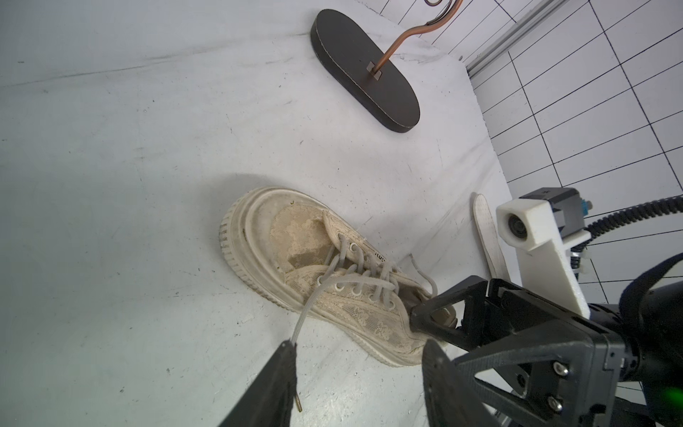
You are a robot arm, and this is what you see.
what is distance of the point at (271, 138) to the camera about 269 mm
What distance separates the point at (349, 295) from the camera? about 208 mm
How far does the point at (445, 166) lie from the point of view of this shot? about 476 mm
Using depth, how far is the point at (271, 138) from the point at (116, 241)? about 160 mm
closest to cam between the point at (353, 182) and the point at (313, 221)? the point at (313, 221)
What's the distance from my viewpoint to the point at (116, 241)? about 172 mm
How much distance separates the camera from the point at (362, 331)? about 215 mm
